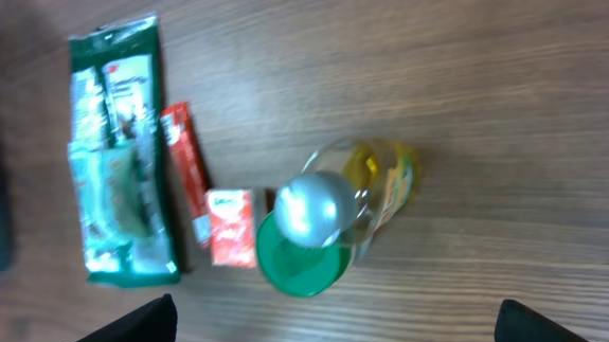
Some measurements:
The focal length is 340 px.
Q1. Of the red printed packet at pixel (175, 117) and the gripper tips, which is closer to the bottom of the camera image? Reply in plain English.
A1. The gripper tips are nearer the bottom of the camera image than the red printed packet at pixel (175, 117).

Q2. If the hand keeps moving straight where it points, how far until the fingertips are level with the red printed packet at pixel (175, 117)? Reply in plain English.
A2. Measured along the approach axis, the fingertips are short of the red printed packet at pixel (175, 117) by 28.5 centimetres.

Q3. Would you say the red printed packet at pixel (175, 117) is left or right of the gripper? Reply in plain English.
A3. Measured against the claw, the red printed packet at pixel (175, 117) lies left.

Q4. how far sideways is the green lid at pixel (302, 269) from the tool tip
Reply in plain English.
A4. To line the gripper up with the green lid at pixel (302, 269), it needs to move 2.3 centimetres left.

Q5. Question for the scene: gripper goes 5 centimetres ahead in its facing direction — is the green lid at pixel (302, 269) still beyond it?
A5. Yes

